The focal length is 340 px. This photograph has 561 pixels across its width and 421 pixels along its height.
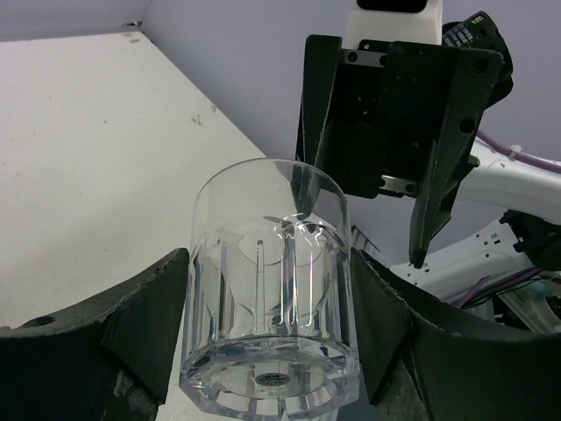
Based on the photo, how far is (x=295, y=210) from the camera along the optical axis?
140 millimetres

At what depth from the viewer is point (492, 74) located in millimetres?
175

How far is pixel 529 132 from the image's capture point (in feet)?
2.156

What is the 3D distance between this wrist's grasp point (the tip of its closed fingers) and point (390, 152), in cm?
12.2

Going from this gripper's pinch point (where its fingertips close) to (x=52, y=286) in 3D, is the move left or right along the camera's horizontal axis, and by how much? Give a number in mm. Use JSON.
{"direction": "left", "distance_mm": 265}

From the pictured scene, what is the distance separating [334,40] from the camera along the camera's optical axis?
19.7 cm

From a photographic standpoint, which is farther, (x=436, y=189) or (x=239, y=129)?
(x=239, y=129)

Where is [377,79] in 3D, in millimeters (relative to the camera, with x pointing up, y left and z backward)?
(82, -56, -209)

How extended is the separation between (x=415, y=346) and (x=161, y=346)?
0.085 metres

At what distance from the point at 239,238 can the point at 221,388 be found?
5.4cm

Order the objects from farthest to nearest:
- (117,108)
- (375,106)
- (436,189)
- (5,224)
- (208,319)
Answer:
(117,108) > (5,224) > (375,106) > (436,189) > (208,319)

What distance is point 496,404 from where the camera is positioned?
51 mm

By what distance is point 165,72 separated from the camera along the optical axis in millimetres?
756

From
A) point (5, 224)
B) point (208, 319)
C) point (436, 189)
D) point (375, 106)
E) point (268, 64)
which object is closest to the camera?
point (208, 319)

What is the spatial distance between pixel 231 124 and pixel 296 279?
73.9 centimetres

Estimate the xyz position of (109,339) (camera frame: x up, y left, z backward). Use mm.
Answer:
(-32, 45, -87)

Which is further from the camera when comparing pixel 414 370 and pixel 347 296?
pixel 347 296

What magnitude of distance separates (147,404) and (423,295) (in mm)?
99

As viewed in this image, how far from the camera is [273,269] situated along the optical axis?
0.394 feet

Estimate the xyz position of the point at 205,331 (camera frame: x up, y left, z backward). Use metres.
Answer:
(-0.040, 0.027, -0.114)

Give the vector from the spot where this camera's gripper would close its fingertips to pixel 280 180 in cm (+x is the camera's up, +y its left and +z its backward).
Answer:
(3.9, -0.6, -0.2)

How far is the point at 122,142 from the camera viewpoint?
22.57 inches

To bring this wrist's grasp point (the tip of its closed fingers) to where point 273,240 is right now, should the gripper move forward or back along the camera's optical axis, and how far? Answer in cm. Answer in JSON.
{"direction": "back", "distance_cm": 2.0}

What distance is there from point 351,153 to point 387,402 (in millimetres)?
154

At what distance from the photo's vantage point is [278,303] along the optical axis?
11.3 cm

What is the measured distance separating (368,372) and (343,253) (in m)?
0.046

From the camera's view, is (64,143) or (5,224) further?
(64,143)
